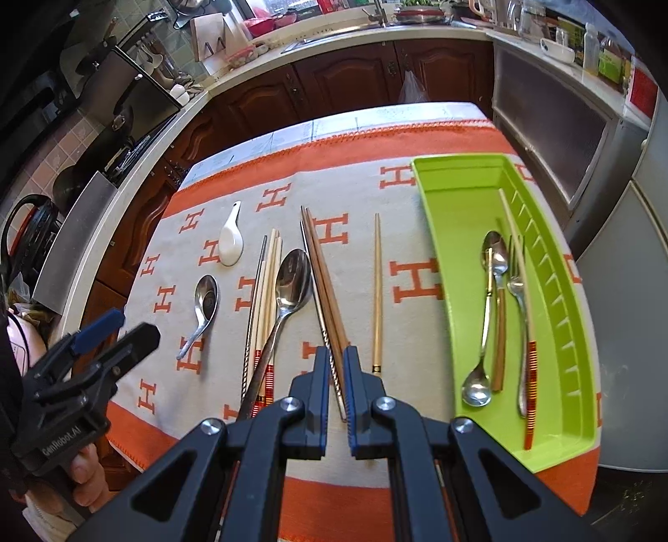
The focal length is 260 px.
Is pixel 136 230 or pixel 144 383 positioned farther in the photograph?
pixel 136 230

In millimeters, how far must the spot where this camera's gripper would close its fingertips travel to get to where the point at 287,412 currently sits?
57

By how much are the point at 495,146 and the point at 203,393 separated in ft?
1.663

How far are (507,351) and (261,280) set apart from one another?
0.842 ft

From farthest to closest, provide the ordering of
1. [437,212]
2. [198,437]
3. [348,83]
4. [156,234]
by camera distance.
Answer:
[348,83]
[156,234]
[437,212]
[198,437]

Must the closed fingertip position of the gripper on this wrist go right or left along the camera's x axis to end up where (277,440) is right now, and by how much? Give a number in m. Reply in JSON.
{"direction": "left", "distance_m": 0.018}

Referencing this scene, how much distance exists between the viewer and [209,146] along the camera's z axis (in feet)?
2.491

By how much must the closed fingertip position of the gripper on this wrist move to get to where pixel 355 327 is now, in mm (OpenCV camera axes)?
(17, -1, 99)

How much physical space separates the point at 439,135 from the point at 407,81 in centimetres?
63.2

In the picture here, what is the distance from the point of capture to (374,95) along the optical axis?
2.481 ft

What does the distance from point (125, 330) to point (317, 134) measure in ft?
1.627

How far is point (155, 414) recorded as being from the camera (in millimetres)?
242

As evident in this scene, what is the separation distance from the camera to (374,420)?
0.251ft

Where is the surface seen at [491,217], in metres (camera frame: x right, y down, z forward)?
(0.170, -0.076, 0.233)

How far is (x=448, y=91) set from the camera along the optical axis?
27.22 inches

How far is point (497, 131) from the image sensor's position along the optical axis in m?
0.296

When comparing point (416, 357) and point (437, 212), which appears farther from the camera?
point (437, 212)

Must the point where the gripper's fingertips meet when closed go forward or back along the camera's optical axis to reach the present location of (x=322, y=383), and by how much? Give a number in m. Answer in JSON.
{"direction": "back", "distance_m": 0.038}

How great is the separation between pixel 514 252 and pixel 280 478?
25.2 cm

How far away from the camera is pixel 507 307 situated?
7.49 inches

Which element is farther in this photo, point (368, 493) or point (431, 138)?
point (431, 138)

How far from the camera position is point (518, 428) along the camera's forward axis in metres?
0.143

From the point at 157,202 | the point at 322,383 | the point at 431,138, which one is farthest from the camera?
the point at 157,202

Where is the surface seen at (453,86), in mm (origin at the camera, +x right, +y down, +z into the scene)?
(451, -765, 669)

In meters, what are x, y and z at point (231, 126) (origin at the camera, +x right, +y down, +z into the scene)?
(-0.435, -0.676, 0.853)

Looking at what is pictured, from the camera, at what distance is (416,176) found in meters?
0.226

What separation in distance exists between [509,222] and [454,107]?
12.39 inches
